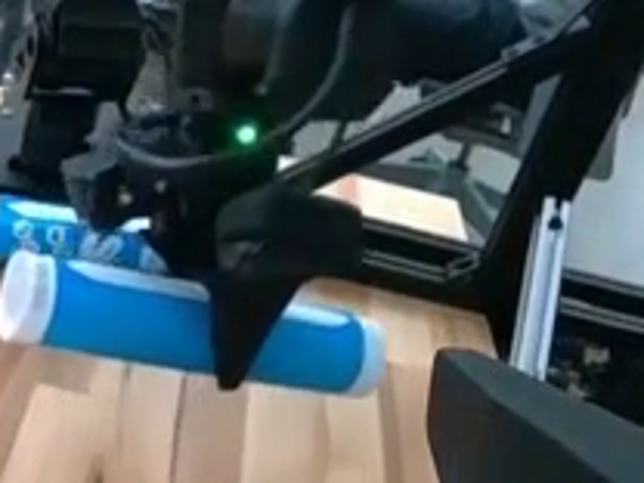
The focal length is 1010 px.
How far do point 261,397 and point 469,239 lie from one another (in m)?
0.280

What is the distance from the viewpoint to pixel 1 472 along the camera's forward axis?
0.540 metres

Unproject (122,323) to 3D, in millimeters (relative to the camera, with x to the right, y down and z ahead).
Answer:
(-101, 41, 497)

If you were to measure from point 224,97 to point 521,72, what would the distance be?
0.303 metres

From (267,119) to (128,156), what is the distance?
72 mm

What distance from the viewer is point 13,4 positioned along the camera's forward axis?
8.520 feet

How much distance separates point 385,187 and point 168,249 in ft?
1.461

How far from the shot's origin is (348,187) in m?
0.914

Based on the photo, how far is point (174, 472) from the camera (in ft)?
1.912

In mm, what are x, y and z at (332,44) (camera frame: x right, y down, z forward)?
(3, -85, 444)

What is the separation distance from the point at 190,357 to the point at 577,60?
353 millimetres

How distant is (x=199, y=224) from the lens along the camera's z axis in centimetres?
49.8

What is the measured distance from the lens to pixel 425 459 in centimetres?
66.1

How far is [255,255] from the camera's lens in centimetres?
45.8

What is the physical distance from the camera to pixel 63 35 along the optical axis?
26.95 inches

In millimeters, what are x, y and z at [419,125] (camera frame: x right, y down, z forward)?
(65, -83, 739)

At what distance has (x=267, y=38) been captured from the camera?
1.444ft

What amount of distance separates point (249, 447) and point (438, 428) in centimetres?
52.3
